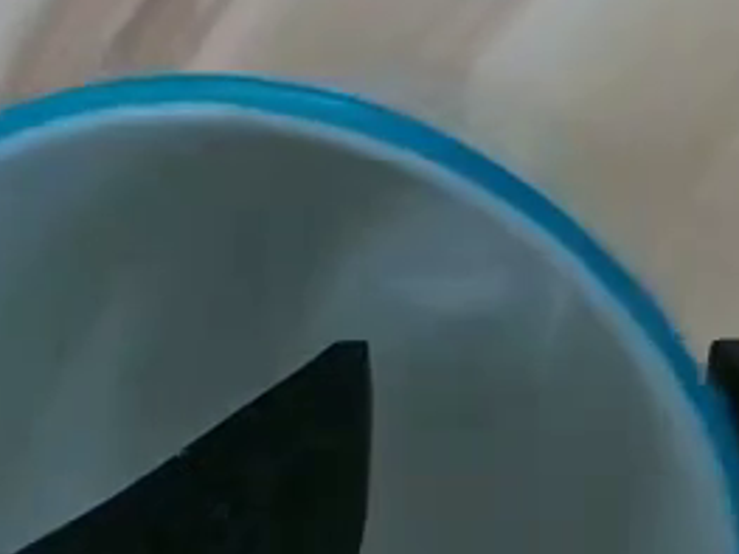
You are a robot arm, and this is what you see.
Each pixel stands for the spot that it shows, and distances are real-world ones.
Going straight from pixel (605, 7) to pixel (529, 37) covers 0.013 m.
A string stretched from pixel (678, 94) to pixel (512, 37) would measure 0.029 m.
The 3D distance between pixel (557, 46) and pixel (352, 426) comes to 0.083 m.
